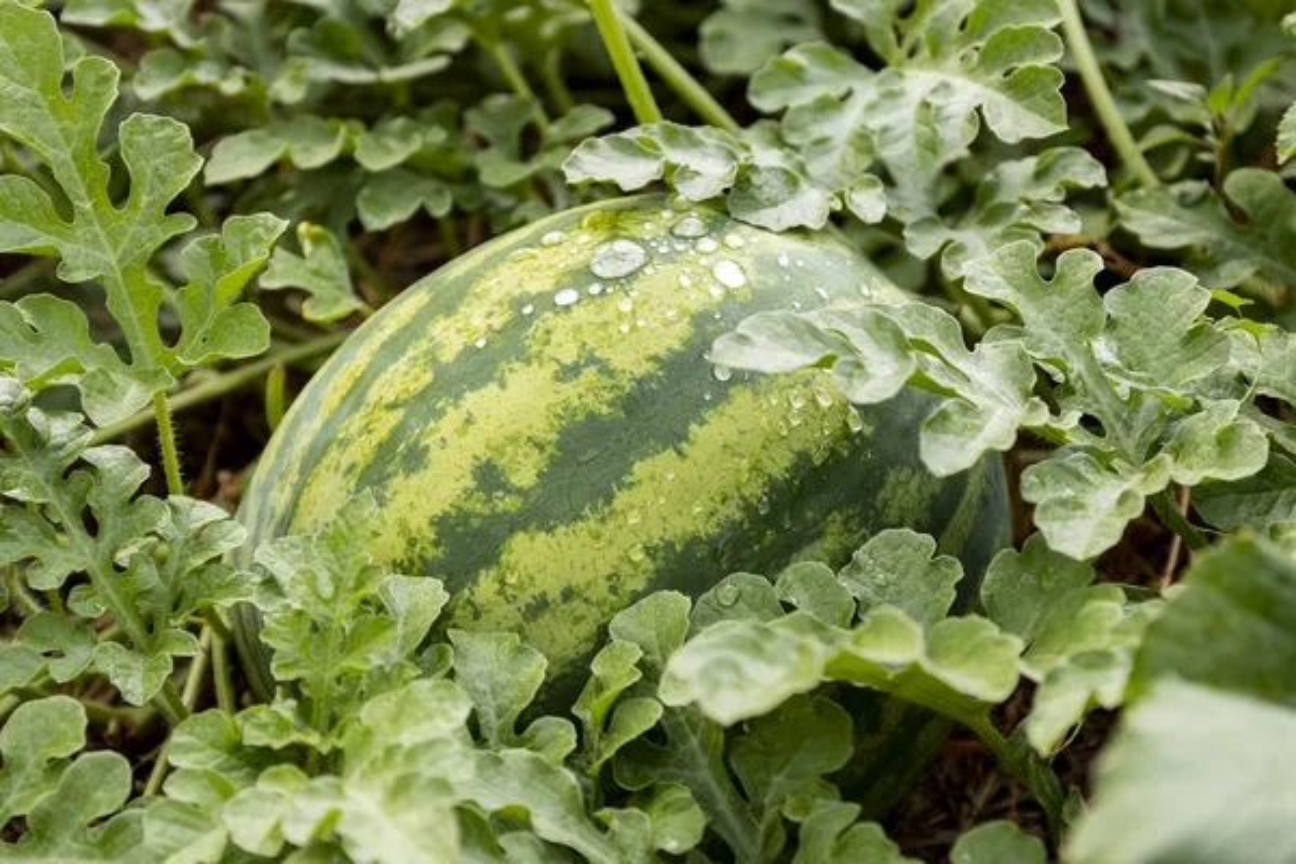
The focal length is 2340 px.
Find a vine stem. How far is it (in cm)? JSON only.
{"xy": [227, 383], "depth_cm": 97.0}
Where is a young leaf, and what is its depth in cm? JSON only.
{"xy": [1009, 208], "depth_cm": 84.8}
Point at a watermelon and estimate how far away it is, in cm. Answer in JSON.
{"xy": [614, 437], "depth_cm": 75.4}
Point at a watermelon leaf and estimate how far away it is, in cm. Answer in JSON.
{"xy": [316, 275], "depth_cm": 89.3}
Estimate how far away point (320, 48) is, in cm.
97.6
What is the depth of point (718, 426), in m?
0.756
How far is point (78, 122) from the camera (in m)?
0.787
